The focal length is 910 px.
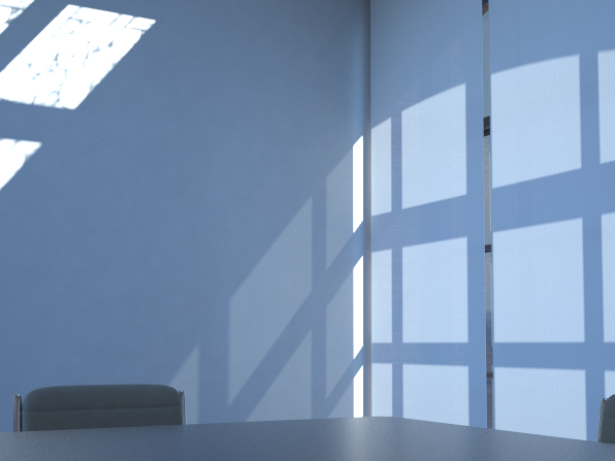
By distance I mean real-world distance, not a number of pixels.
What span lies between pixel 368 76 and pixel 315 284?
1549mm

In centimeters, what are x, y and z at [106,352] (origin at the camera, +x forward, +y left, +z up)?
(543, 119, -72)

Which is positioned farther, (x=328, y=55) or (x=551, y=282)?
(x=328, y=55)

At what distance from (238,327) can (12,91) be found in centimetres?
196

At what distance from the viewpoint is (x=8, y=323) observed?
519 cm

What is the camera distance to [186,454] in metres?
2.01

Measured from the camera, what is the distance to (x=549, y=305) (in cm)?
469

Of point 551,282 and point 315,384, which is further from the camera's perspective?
point 315,384

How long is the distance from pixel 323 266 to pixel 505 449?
4.12 meters

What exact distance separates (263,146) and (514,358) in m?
2.22

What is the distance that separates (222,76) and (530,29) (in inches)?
79.9

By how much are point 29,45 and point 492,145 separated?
108 inches

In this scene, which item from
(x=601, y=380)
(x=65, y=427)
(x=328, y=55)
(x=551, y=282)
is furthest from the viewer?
(x=328, y=55)

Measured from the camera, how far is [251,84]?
6.09 meters

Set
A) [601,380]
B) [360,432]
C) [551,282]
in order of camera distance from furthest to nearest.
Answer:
1. [551,282]
2. [601,380]
3. [360,432]

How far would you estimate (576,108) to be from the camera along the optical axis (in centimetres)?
463

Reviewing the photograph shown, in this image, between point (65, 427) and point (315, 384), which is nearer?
point (65, 427)

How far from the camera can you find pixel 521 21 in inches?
199

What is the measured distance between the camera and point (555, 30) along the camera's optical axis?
15.8 ft

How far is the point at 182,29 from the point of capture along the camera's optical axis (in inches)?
232

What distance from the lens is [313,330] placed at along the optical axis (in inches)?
240

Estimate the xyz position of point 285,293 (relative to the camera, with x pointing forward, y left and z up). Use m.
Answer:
(6.03, 0.15, -0.42)

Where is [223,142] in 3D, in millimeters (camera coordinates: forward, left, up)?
(5945, 541, 563)
